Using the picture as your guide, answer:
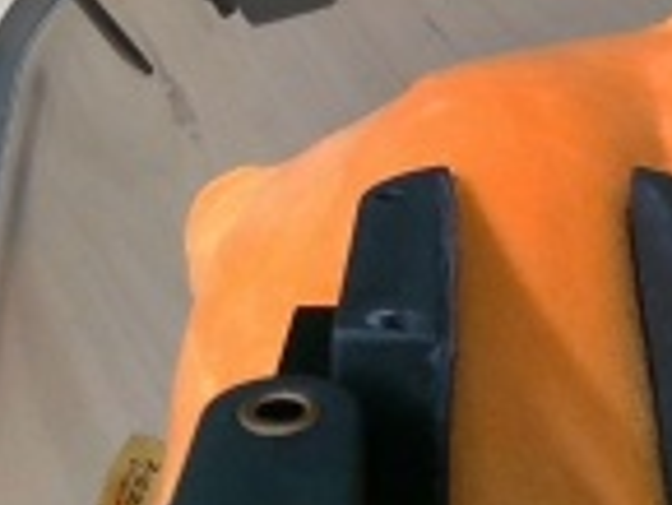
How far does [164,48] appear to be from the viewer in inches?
7.21

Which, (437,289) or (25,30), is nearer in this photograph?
(437,289)

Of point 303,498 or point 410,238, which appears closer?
point 303,498

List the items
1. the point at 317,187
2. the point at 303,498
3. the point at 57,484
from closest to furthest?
the point at 303,498
the point at 317,187
the point at 57,484

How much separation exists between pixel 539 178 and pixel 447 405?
0.035 metres

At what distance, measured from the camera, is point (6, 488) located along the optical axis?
0.139m

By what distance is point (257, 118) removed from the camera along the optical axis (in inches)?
7.93

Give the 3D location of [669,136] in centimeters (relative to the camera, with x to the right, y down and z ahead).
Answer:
(3.9, -1.4, 11.4)

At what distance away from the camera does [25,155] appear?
0.534ft

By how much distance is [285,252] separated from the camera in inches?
4.34

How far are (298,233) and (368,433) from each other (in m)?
0.041

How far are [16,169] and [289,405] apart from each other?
0.103 metres

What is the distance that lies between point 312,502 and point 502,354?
32mm

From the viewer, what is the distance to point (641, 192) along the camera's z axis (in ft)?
0.307

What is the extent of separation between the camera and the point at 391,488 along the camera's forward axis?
75mm

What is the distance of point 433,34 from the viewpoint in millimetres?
193

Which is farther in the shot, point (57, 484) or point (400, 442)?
point (57, 484)

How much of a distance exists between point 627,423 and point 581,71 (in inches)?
2.10

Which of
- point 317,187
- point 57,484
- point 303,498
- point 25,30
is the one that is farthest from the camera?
point 25,30

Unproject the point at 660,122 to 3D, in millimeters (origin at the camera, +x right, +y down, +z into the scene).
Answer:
(39, -15, 116)

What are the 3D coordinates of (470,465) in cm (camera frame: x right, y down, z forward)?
(1.1, 1.7, 8.3)

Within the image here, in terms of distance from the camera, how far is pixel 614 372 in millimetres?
87

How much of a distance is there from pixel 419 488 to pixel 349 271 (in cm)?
1.8
